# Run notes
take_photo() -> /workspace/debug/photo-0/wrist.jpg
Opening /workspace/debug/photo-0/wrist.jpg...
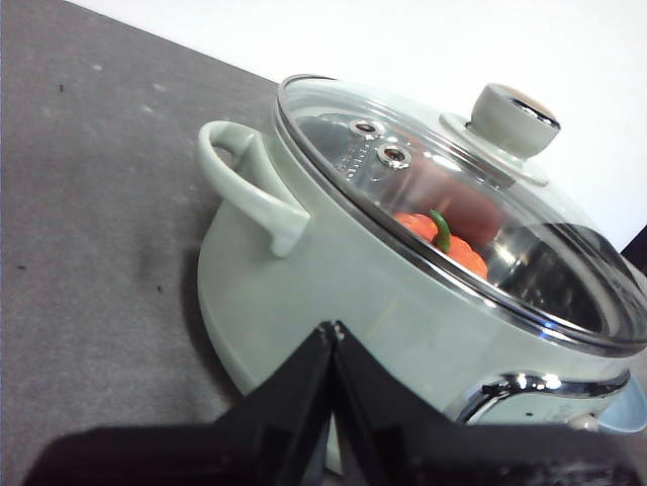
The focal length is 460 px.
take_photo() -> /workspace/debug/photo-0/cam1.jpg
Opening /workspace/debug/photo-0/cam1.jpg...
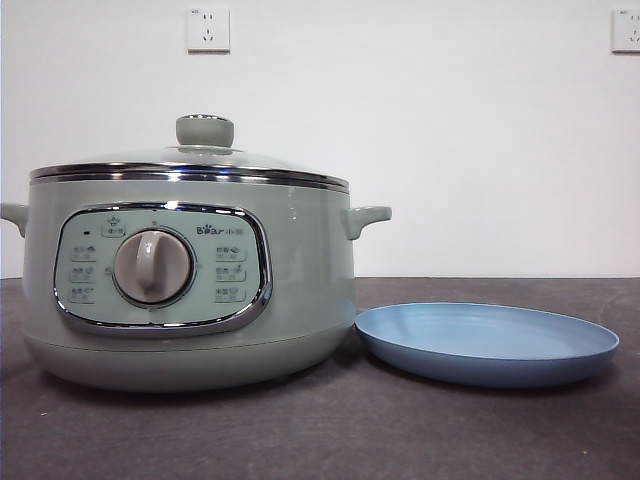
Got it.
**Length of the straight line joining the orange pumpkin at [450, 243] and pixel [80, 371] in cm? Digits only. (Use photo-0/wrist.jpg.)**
21.7

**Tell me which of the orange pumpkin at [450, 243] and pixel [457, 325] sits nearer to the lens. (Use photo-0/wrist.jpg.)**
pixel [457, 325]

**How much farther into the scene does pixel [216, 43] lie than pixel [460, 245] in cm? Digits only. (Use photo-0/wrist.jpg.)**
41.7

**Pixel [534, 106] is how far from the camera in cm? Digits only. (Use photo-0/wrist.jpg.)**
23.7

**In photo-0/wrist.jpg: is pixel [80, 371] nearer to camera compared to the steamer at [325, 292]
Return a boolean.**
false

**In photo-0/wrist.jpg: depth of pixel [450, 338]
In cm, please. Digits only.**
17.5

